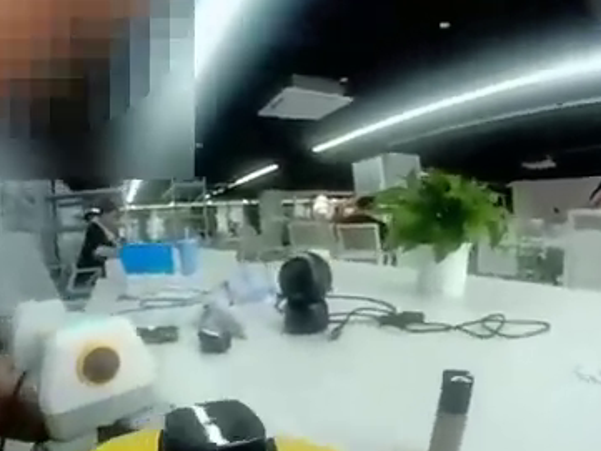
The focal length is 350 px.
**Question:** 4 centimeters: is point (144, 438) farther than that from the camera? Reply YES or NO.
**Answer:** YES

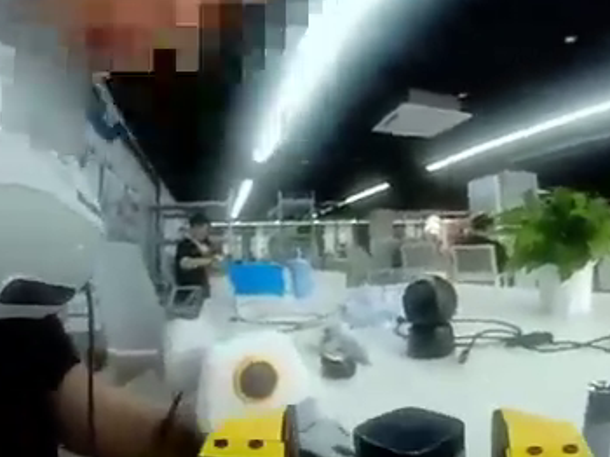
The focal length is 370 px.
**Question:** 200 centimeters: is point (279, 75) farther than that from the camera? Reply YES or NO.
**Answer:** YES

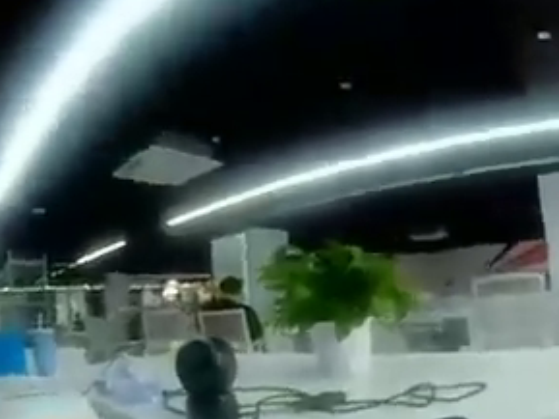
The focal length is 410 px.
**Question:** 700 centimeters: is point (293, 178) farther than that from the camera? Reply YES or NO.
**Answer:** NO

